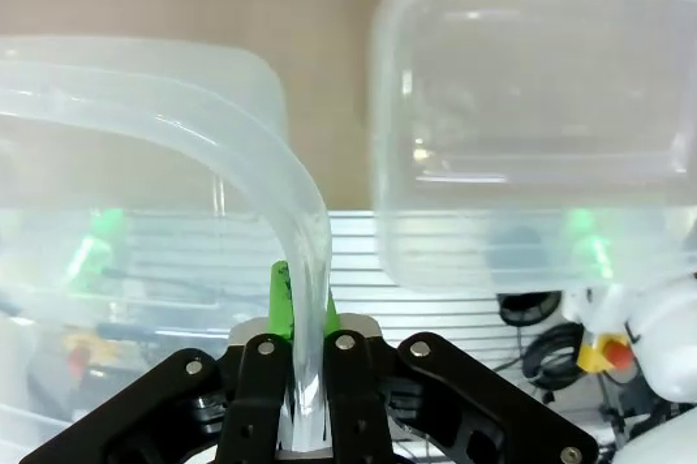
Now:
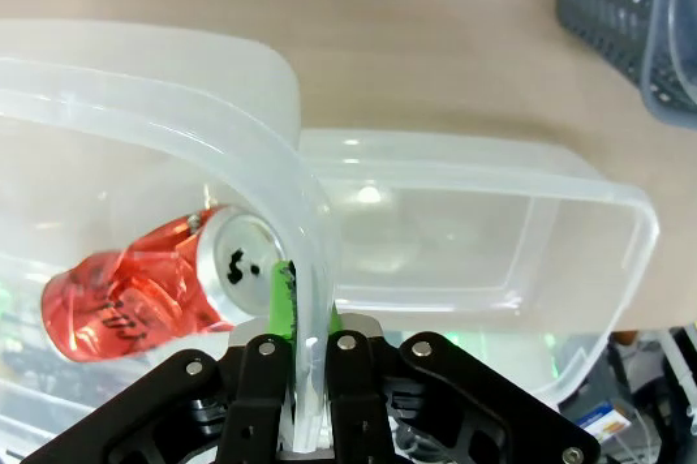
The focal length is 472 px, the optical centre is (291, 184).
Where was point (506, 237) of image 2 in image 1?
[675, 95]
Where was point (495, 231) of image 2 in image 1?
[667, 88]
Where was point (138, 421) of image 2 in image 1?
on the gripper
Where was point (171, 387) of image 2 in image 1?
on the gripper
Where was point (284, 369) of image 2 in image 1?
on the gripper
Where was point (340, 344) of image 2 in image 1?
on the gripper
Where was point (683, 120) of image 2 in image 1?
out of view
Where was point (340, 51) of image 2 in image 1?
out of view
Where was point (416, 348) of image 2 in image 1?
on the gripper
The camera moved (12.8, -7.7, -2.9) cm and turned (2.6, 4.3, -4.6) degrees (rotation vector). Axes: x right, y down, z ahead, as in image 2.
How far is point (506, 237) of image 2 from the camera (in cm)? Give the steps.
In image 1: (675, 95)
Lens distortion: too large to triangulate
Depth by eye ≈ 34.8 cm
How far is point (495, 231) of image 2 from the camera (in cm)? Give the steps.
In image 1: (667, 88)
Lens distortion: too large to triangulate
Depth by eye ≈ 34.6 cm
